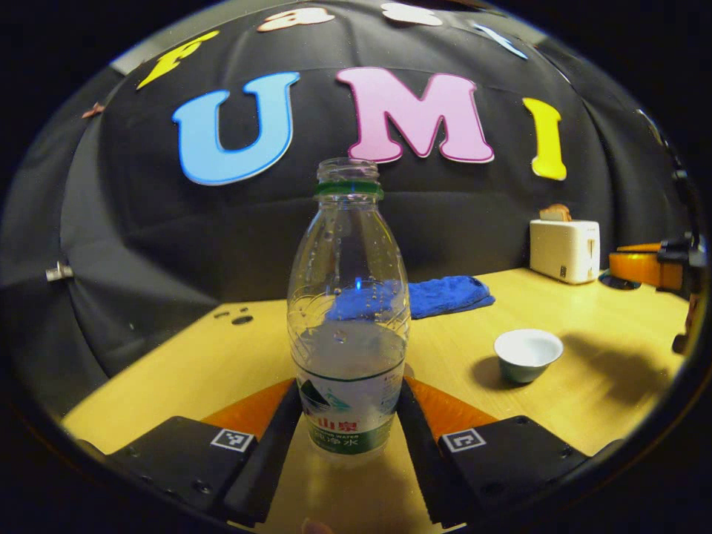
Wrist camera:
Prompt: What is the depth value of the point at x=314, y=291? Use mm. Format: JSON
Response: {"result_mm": 94}

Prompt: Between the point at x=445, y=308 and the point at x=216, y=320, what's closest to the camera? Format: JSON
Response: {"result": "point at x=445, y=308"}

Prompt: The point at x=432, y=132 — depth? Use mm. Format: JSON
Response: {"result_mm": 416}

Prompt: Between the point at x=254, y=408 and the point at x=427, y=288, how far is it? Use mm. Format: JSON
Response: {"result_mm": 405}

